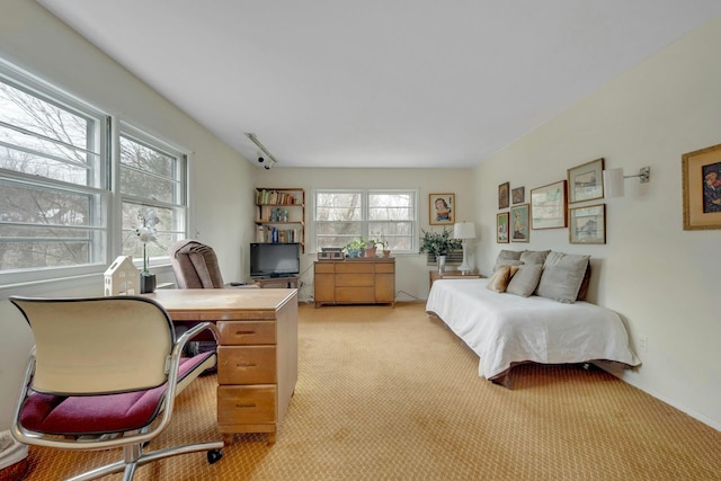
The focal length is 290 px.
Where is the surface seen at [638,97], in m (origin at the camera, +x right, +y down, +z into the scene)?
(2.06, -1.06, 2.14)

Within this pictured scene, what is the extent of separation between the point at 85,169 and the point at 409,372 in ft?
9.30

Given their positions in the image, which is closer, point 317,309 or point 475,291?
point 475,291

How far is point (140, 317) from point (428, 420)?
1.67 meters

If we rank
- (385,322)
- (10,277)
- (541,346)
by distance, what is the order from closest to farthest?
(10,277) → (541,346) → (385,322)

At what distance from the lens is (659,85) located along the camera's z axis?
6.54ft

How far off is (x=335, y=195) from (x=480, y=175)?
8.32 feet

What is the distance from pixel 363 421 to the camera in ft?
5.88

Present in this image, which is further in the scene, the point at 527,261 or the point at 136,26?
the point at 527,261

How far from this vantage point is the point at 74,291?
5.90ft

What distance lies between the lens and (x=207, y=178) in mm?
3412

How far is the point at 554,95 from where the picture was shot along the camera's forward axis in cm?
257

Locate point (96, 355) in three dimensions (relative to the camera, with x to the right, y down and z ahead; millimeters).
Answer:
(-970, 422, 1060)

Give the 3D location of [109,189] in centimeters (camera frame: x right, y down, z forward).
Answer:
(-180, -36, 207)

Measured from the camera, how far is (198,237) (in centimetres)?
323

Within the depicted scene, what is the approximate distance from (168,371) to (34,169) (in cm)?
151

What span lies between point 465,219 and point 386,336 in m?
2.90

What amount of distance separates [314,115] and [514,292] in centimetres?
272

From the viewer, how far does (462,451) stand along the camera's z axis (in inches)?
60.7

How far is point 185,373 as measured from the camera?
1309mm

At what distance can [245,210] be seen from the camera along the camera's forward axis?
178 inches

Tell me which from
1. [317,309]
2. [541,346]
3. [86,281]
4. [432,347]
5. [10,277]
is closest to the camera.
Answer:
[10,277]
